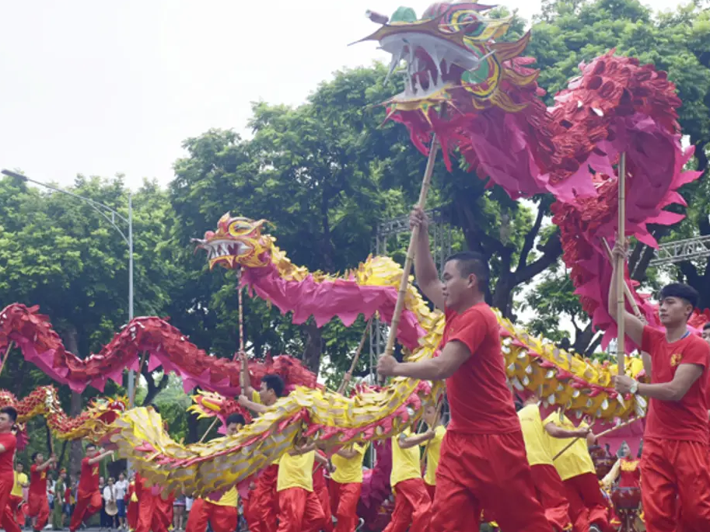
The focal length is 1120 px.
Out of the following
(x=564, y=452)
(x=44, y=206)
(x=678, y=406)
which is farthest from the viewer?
(x=44, y=206)

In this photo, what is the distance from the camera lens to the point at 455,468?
5074 millimetres

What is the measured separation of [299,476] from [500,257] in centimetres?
1293

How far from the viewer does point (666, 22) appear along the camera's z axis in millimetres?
21869

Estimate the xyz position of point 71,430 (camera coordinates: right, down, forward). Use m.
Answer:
(-4.38, 2.55, 17.19)

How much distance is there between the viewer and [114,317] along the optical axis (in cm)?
2967

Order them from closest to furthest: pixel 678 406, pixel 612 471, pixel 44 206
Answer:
pixel 678 406
pixel 612 471
pixel 44 206

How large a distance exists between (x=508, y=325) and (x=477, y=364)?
169 inches

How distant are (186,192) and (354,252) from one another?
4.31 m

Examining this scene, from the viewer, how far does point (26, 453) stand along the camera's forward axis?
47.1 m

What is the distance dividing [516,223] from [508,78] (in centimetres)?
1788

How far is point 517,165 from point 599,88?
1100 mm

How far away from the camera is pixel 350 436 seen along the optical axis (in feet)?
26.7

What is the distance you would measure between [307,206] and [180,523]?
7579 millimetres

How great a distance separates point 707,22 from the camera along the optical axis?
66.8 feet

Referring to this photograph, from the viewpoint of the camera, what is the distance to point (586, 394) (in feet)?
30.2

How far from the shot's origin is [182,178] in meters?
25.9

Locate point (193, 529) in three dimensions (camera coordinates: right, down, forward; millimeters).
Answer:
(-1614, 2630, 11075)

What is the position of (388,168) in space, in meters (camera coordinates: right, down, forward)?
(0.65, -1.90, 21.95)

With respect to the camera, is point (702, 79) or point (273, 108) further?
point (273, 108)

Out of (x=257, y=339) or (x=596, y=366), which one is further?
(x=257, y=339)

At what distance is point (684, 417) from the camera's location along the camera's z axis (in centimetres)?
651

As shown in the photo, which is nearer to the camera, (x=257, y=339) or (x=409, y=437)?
(x=409, y=437)
